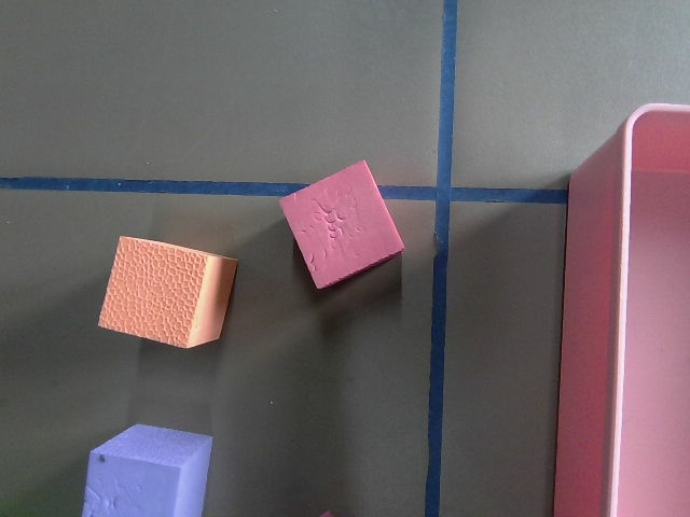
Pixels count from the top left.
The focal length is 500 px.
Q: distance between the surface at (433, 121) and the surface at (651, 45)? 6.5 inches
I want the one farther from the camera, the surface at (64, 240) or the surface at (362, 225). Farther: the surface at (64, 240)
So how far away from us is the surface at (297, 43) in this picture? About 14.9 inches.
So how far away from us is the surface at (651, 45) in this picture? Approximately 14.1 inches.
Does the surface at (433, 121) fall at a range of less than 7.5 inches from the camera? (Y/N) N
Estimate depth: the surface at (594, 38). Approximately 14.2 inches.
